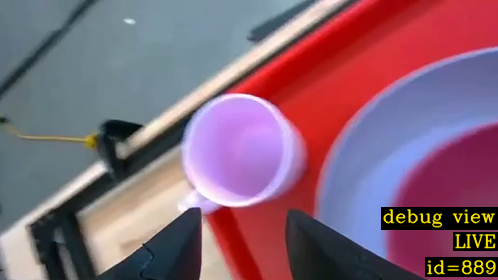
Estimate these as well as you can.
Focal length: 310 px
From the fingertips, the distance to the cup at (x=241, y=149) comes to 207 mm.
